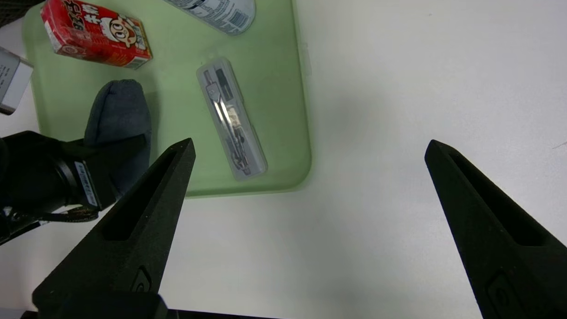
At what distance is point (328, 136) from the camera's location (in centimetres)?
29.1

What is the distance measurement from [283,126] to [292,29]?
3.65 inches

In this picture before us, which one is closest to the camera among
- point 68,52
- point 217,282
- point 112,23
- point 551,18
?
point 551,18

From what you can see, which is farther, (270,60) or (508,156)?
(270,60)

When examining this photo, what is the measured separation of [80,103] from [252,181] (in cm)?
26.7

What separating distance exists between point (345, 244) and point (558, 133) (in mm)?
194

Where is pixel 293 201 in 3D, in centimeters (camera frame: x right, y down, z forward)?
(1.1, 4.3, 30.9)

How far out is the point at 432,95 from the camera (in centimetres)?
25.8

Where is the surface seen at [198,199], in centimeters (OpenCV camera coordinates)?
(-9.9, 4.7, 34.8)

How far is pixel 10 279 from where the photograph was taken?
487 mm

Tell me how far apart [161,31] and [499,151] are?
35.9cm

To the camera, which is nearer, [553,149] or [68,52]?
[553,149]

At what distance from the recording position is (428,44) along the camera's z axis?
25.6cm

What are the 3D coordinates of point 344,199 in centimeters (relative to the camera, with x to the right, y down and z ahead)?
(5.9, 3.9, 29.1)

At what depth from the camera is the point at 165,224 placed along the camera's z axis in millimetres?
90

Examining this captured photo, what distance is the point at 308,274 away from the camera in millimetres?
310

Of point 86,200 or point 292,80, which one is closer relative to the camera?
point 86,200

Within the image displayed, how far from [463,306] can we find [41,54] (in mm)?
581

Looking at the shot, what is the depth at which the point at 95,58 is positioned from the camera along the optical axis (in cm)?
29.9

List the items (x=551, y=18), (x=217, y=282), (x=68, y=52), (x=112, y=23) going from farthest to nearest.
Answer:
1. (x=217, y=282)
2. (x=112, y=23)
3. (x=68, y=52)
4. (x=551, y=18)

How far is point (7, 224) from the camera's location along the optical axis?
212 mm

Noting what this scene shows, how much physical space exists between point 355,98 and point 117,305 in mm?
258

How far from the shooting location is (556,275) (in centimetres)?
6.3
